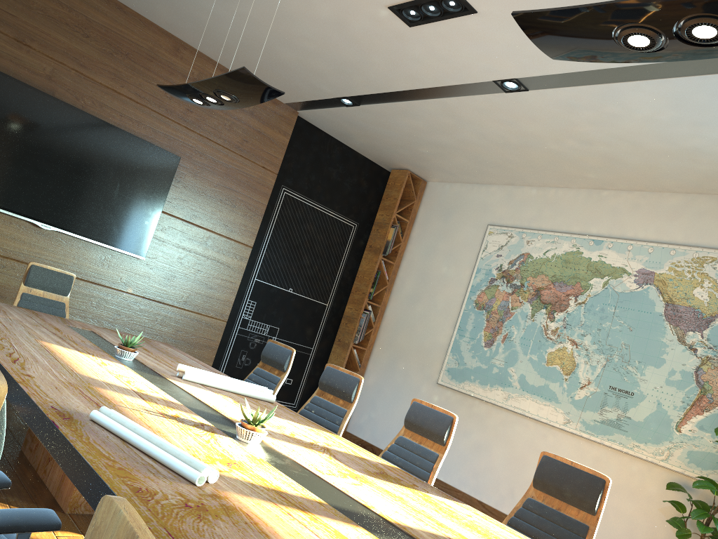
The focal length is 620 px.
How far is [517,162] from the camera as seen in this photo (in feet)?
22.2

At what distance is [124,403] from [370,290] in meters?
5.76

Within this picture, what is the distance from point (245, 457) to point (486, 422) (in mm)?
4961

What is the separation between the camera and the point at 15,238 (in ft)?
18.9

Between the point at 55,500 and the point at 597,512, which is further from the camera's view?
the point at 55,500

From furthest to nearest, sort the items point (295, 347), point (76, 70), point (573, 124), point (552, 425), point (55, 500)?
1. point (295, 347)
2. point (552, 425)
3. point (76, 70)
4. point (573, 124)
5. point (55, 500)

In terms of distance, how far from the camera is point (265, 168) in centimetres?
737

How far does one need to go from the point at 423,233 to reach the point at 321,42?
3.51 m

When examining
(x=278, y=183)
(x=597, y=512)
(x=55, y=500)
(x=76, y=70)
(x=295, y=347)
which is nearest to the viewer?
(x=597, y=512)

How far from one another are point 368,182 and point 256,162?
6.10 ft

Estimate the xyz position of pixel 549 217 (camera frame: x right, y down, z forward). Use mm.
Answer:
(2182, -928, 7120)

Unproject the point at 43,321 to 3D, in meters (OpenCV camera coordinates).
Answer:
(-2.18, 0.16, 4.28)

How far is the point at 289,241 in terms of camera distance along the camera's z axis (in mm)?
7896

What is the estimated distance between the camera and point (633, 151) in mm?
5557

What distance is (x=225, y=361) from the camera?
24.9 ft

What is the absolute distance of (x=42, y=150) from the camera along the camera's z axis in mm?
5730

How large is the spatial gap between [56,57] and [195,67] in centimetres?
139

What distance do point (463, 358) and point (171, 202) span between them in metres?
3.77

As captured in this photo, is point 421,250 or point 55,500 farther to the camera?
point 421,250

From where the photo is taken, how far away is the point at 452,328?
7.66 metres

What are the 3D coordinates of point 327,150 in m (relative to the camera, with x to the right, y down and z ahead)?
(-0.41, -1.91, 8.02)

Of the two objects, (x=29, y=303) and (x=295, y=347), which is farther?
(x=295, y=347)

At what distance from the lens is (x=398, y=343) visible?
8220 millimetres
